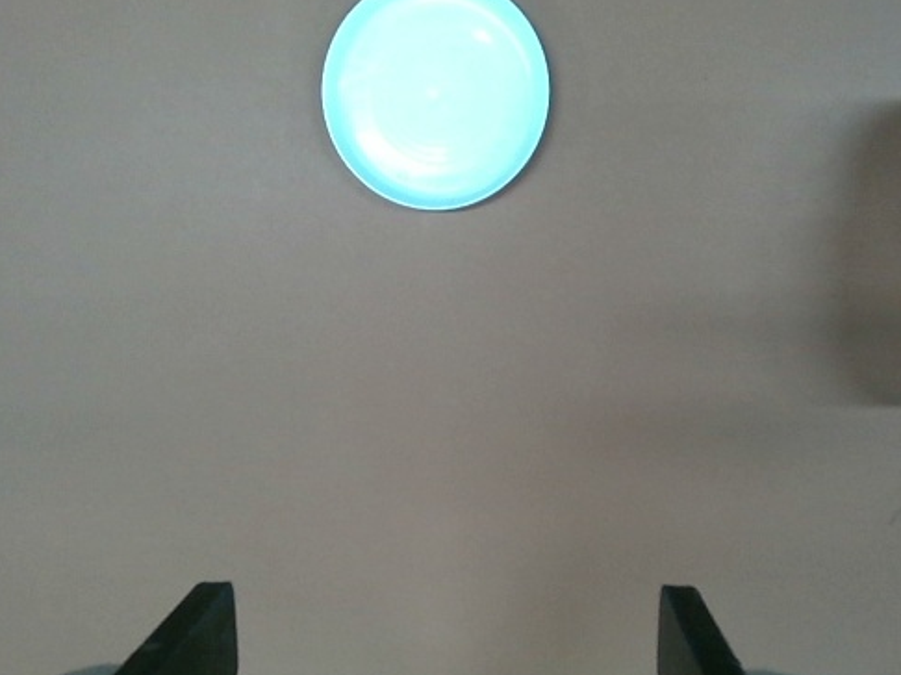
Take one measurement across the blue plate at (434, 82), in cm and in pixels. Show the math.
Physical size ~ 18.6 cm
Edges: (323, 90), (549, 90)
Apparent size = 549 - 323 = 226 px
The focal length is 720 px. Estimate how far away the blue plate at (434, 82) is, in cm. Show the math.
Distance = focal length * physical size / apparent size = 720 * 18.6 / 226 = 59.3 cm
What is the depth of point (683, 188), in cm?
60.2
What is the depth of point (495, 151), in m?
0.599
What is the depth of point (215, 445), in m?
0.663
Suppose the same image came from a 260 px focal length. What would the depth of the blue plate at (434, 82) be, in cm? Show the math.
Distance = focal length * physical size / apparent size = 260 * 18.6 / 226 = 21.4 cm
